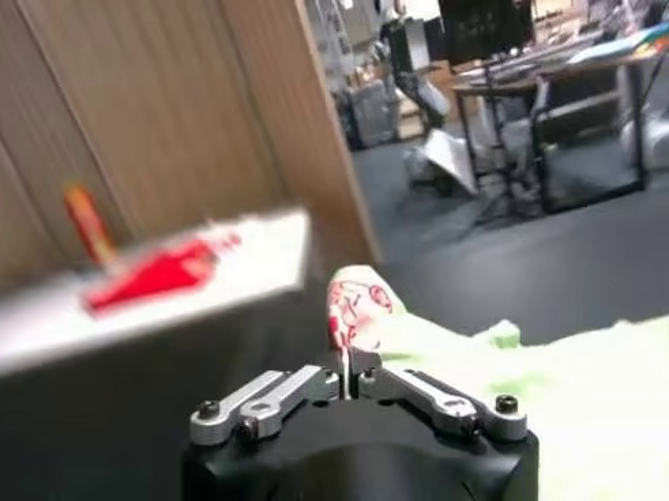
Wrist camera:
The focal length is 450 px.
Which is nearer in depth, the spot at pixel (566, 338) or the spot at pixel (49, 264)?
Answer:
The spot at pixel (566, 338).
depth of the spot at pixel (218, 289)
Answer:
73.5 cm.
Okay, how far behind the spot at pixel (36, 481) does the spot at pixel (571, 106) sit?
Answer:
322.5 cm.
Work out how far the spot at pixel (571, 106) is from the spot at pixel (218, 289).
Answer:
379.3 cm.
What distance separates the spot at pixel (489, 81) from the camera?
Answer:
212.5 cm.
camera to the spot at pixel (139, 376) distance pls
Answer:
54.0 cm.
